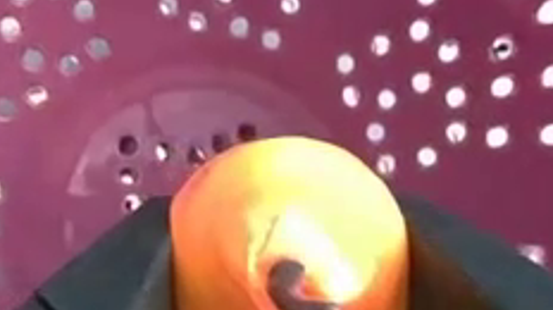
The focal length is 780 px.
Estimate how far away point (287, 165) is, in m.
0.089
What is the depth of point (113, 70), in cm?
15.3
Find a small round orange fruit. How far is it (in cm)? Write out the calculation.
Location: (289, 239)
Opposite edges: (175, 271), (406, 258)
Span in pixels = sqrt((406 - 175)^2 + (271 - 258)^2) = 231 px
True span ≈ 2.6 cm
Depth = focal length * true span / span in pixels = 780 * 2.6 / 231 = 8.8 cm
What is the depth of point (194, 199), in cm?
9.0
